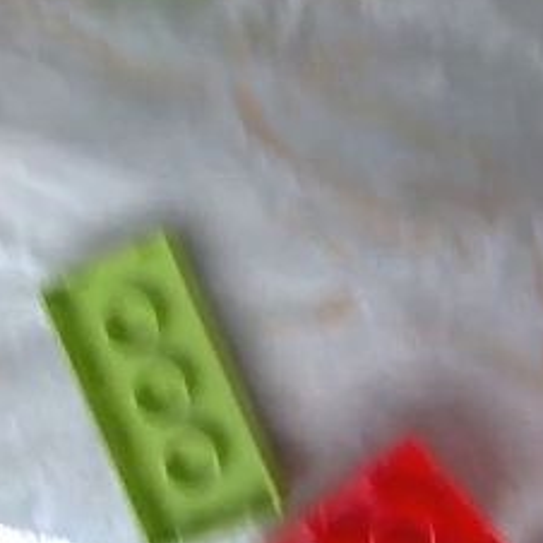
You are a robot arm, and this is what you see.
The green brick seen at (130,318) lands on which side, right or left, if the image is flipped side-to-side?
Right
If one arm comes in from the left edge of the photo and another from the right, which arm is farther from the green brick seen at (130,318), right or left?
Right
